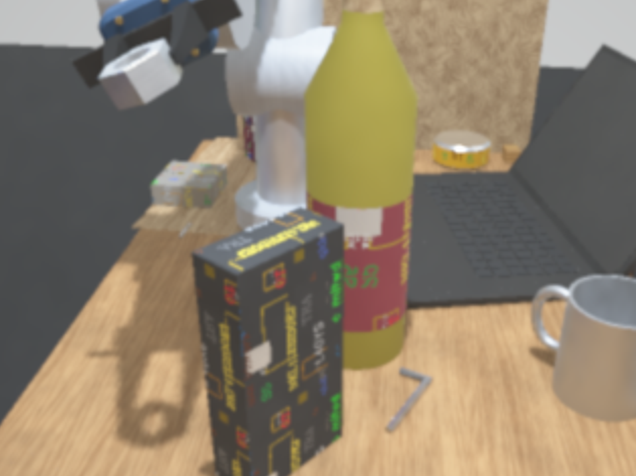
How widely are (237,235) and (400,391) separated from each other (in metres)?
0.23

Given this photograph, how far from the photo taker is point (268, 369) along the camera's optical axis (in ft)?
1.56

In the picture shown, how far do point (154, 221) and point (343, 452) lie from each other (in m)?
0.47

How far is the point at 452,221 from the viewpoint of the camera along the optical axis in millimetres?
890

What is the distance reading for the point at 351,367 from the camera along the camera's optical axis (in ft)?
2.12

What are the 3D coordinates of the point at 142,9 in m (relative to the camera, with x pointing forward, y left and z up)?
(0.510, 0.114, 0.149)

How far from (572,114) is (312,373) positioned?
61.9 centimetres

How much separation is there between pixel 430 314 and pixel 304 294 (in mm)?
277

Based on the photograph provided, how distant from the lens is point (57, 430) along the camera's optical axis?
1.915 ft

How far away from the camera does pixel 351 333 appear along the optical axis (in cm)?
62.9

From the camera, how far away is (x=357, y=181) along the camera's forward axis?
0.57 meters

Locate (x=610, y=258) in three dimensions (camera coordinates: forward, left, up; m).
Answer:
(0.763, -0.311, -0.021)

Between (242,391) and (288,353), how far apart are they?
4.0 cm

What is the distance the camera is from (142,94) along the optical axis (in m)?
0.43

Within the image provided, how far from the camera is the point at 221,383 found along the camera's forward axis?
483 mm

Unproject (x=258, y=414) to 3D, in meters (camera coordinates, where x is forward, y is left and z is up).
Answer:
(0.482, 0.039, -0.115)

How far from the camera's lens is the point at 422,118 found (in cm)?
145.0
